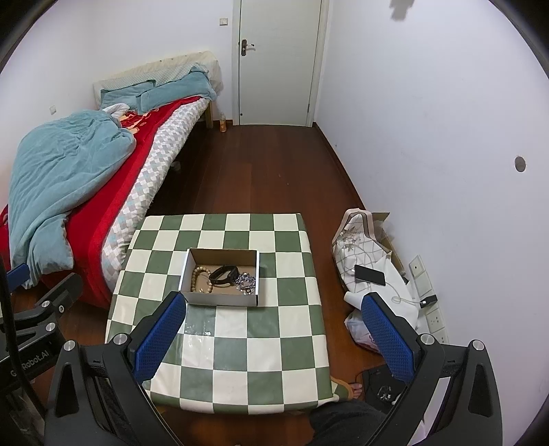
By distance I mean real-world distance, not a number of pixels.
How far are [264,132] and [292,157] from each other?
59.7cm

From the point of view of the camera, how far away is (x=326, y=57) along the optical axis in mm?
1572

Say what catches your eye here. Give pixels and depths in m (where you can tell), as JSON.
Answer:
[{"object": "wooden bead bracelet", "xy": [200, 279]}, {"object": "phone", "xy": [369, 274], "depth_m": 0.829}, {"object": "black band", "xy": [225, 275]}, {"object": "shallow cardboard box", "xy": [219, 299], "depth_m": 0.454}, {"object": "silver chain bracelet", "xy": [245, 282]}]

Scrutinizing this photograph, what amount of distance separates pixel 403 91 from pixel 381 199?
2.063 ft

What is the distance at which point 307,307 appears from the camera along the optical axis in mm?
496

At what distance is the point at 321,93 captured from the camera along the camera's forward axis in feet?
6.123

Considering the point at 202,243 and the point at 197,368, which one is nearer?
the point at 197,368

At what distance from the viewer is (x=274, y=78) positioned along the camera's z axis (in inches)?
70.52

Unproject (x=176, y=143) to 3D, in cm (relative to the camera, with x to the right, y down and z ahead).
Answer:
(-56.1, -52.4, 106.7)

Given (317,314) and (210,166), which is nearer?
(317,314)

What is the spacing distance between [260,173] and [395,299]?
127.1 centimetres

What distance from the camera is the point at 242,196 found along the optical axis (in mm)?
1406

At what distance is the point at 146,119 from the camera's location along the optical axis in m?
1.226

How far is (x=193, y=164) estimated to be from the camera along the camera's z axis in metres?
1.644

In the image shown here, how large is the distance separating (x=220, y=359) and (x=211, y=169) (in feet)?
4.852

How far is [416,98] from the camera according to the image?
0.655 metres

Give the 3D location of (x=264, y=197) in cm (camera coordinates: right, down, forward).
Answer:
(-5.6, -24.1, 141.4)

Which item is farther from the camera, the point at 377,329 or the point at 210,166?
the point at 210,166
